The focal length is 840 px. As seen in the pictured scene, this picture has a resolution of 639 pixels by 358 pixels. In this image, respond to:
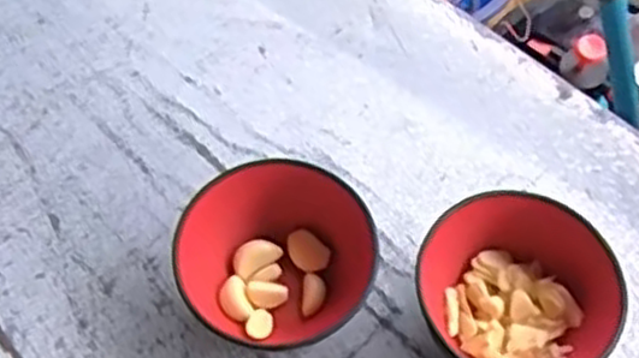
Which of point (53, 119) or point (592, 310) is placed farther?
point (53, 119)

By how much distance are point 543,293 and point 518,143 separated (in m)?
0.111

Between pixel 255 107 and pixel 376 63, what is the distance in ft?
0.295

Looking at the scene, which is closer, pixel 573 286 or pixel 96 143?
pixel 573 286

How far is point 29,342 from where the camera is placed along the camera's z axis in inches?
19.05

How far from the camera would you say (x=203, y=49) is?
58.6cm

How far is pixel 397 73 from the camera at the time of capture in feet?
1.903

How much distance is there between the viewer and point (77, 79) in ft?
1.872

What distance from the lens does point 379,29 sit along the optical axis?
0.592m

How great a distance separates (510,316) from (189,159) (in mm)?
222

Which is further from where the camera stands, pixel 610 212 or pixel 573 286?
pixel 610 212

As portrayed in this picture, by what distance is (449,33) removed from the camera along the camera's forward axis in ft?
1.926

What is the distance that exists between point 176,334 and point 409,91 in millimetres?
225

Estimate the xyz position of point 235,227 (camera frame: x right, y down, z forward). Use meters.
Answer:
(-0.049, 0.028, 0.487)

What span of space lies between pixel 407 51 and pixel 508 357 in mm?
225

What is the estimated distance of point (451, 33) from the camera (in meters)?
0.586

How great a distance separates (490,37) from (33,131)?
12.42 inches

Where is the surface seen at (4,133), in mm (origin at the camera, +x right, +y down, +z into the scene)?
(-208, -30, 552)

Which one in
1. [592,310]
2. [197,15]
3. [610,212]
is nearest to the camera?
[592,310]

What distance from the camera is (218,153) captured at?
548 mm

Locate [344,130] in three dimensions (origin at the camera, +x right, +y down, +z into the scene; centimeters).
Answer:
(1.7, -3.2, 55.8)

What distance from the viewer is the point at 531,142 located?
1.804 ft

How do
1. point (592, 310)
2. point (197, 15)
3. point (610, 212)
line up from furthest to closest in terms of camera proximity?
point (197, 15)
point (610, 212)
point (592, 310)
